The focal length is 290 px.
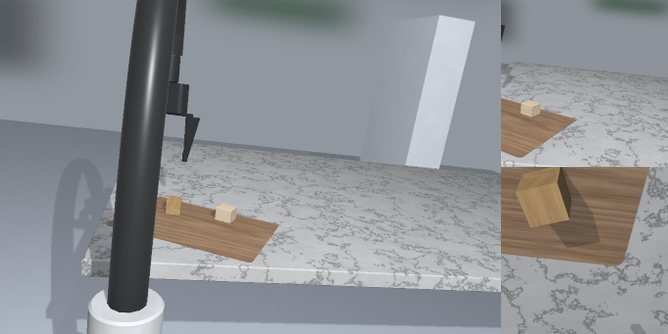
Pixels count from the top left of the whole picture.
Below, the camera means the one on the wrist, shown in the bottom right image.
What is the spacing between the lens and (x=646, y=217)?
23.9 centimetres

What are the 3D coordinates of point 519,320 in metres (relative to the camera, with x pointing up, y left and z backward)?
(-0.078, 0.072, -0.325)

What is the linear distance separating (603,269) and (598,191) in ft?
0.267

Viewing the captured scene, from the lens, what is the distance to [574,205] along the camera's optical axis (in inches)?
9.15

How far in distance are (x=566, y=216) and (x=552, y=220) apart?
11 millimetres

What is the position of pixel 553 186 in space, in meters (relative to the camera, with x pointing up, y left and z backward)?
(0.042, 0.020, -0.190)

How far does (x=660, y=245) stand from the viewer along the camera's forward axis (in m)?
0.257

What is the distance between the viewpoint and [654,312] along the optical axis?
31.2cm

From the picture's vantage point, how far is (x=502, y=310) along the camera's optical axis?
1.034ft

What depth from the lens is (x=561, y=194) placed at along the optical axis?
0.194 meters

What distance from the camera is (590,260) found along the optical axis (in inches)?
10.55

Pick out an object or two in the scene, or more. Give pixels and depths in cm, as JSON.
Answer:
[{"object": "cube", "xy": [544, 196], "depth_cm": 19.5}]

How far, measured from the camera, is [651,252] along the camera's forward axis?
10.32 inches
